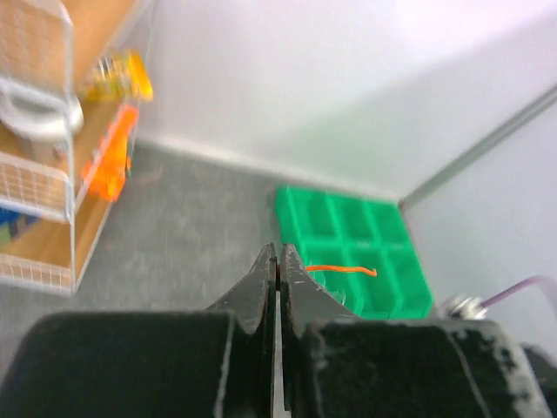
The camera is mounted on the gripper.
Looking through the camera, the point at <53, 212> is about 36.9 centimeters away.
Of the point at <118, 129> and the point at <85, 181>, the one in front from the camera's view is the point at <85, 181>.
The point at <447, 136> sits 92.1 centimeters from the camera.
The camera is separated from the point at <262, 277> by 10.7 centimeters.
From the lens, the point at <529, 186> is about 83.6 centimeters away.
